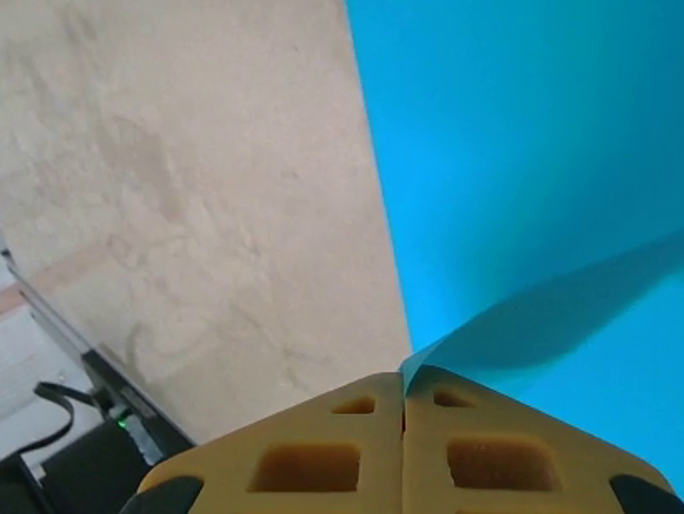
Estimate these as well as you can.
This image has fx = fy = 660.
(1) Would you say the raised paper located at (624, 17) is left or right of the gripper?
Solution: right
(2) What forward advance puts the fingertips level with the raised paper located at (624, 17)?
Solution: 2.0 centimetres
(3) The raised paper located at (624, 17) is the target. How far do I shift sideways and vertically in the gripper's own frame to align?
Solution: right by 2.9 centimetres, then up by 5.0 centimetres
